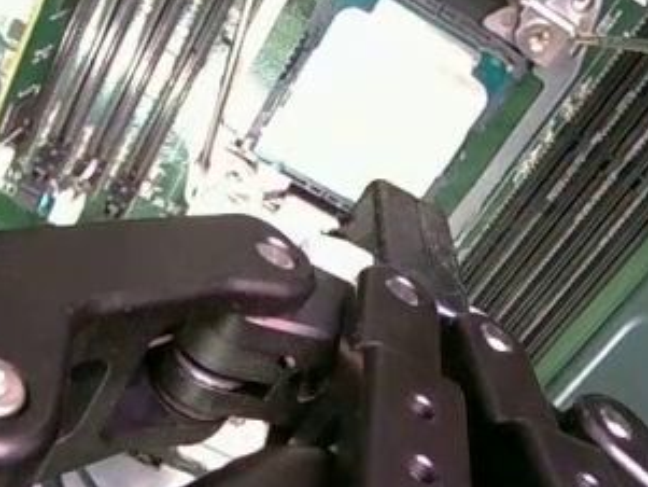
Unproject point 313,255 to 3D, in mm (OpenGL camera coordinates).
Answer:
(-2, -2, -134)

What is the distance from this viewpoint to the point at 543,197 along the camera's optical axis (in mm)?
228

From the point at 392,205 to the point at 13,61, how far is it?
9.3 cm

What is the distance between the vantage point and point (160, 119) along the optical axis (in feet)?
0.74

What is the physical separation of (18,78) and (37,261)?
12.2 centimetres

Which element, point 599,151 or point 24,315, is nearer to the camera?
point 24,315

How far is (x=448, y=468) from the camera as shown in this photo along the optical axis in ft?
0.28

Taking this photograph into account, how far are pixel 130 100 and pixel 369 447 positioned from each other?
161 mm

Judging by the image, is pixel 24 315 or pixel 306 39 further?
pixel 306 39

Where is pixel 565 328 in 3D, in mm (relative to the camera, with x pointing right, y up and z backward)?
(70, -25, -247)

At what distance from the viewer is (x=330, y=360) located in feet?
0.38

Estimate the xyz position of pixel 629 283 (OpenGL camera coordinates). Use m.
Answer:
(0.087, -0.011, -0.242)

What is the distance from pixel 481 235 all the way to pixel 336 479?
6.43 inches

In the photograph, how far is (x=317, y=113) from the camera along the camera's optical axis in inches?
8.53

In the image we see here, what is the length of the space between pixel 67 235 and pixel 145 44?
0.430 feet

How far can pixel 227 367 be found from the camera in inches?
4.28

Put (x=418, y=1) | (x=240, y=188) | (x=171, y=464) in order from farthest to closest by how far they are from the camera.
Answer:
(x=171, y=464) → (x=240, y=188) → (x=418, y=1)

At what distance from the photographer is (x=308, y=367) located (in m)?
0.11

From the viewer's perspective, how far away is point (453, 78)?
0.21 meters

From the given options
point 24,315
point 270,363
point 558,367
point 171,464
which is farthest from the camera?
point 171,464

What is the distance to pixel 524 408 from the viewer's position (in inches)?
4.31

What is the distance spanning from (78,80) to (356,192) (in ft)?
0.25
